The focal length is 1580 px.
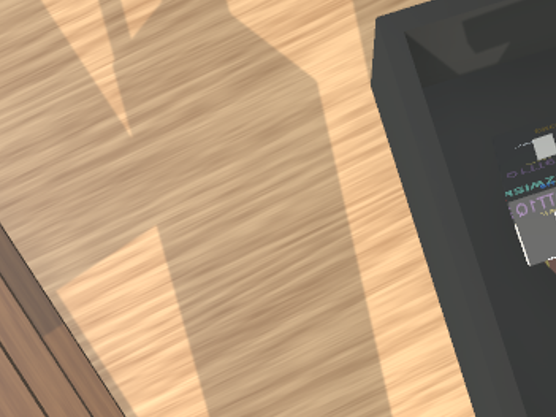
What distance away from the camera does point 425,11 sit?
0.872m

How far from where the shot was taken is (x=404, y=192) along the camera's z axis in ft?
3.367

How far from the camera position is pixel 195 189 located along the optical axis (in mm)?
1035

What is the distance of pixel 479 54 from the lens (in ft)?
3.241

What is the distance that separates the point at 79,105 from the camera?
1046 millimetres
